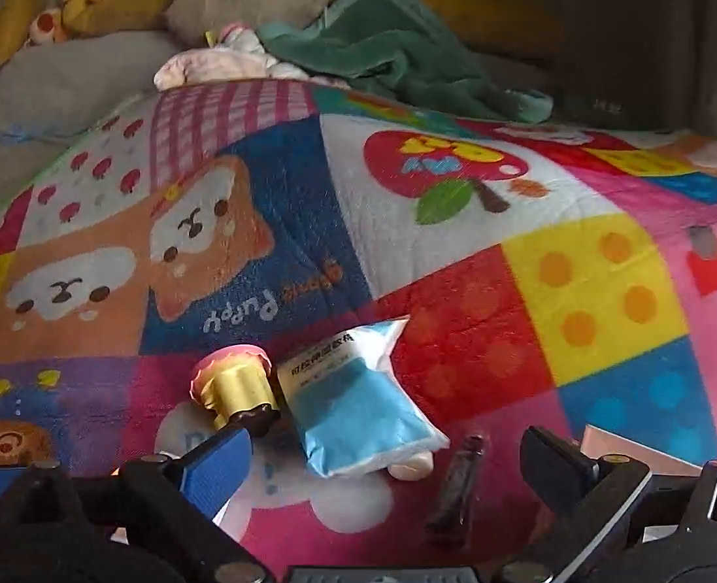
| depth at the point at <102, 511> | 0.076 m |
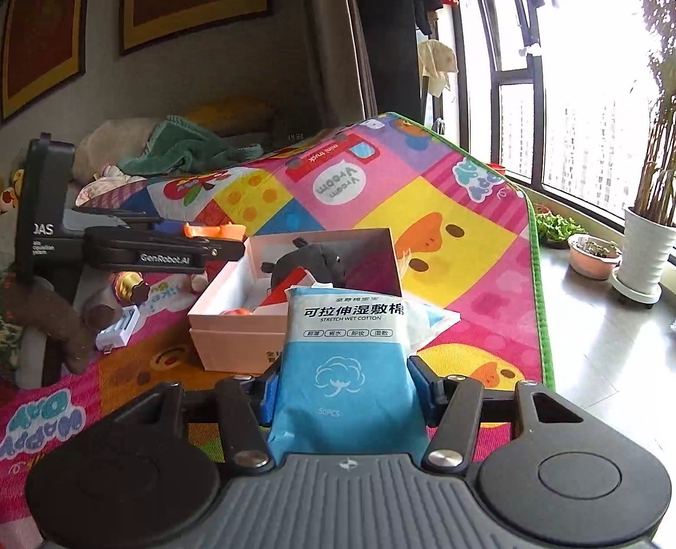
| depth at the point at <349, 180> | 0.519 m |
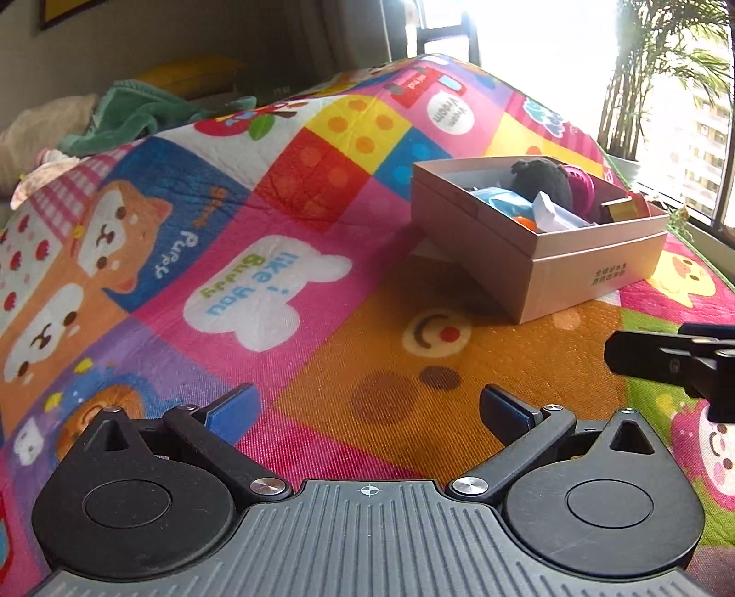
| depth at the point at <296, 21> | 0.663 m |
